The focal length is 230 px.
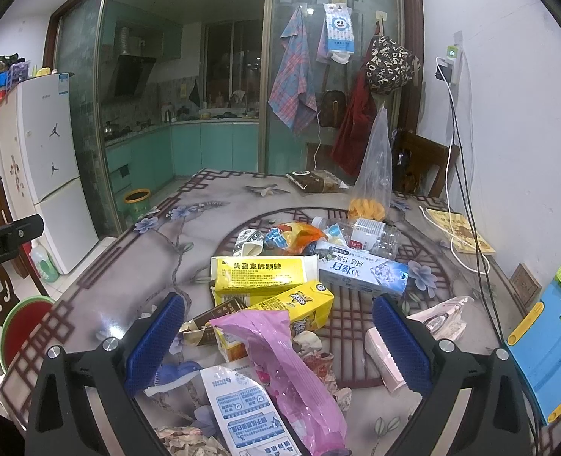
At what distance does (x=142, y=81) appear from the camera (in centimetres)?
166.7

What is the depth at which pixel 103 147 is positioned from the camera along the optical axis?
1144mm

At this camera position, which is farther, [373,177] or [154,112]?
[154,112]

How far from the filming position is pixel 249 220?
498 mm

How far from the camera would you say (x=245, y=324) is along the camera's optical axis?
0.180 m

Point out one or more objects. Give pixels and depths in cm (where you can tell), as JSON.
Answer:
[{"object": "blue-white toothpaste box", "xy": [365, 274], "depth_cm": 30.5}, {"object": "clear bottle", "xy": [369, 234]}, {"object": "patterned table", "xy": [134, 272], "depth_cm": 33.5}, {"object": "yellow medicine box", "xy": [263, 274], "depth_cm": 27.4}, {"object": "pink plastic wrapper", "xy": [289, 359], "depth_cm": 15.9}, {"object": "yellow drink carton", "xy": [300, 306], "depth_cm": 23.1}]

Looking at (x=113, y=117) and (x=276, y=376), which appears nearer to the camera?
(x=276, y=376)

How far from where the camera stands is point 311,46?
833mm

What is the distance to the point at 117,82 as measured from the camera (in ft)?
4.446

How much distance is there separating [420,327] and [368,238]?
321 mm

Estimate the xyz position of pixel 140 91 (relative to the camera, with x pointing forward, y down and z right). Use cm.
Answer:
(171.2, -136.4, -138.3)

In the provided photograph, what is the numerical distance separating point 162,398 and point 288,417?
0.128 metres

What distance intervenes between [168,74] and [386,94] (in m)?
2.387

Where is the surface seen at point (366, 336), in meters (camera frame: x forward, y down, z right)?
(0.237, 0.125, 0.101)

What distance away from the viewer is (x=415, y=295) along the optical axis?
0.313m

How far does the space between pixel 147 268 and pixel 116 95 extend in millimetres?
2031

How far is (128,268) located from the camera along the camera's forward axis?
0.341 metres

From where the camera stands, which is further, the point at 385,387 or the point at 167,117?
the point at 167,117
